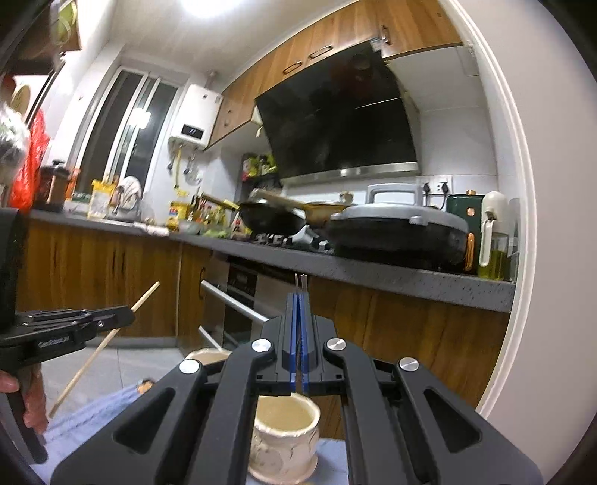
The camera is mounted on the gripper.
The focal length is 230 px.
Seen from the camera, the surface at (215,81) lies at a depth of 170.9 cm.
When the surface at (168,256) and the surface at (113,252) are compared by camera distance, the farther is the surface at (168,256).
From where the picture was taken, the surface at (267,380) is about 6.8 cm away.
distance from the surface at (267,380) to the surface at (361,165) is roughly 108.9 cm
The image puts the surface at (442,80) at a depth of 60.2 cm.
